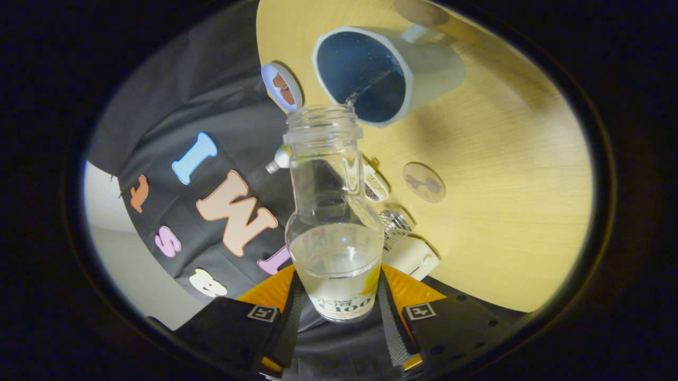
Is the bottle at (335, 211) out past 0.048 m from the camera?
yes
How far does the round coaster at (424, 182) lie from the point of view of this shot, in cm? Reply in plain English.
From the viewpoint of this photo, the round coaster at (424, 182) is 30.3 cm away.
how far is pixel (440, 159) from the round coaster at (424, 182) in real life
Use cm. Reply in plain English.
distance from the round coaster at (424, 182) to pixel (440, 159) is roughly 7.7 cm
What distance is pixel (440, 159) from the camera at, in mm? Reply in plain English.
In this image, the depth of pixel (440, 159) is roughly 234 mm.
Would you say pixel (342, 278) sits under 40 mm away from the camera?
no
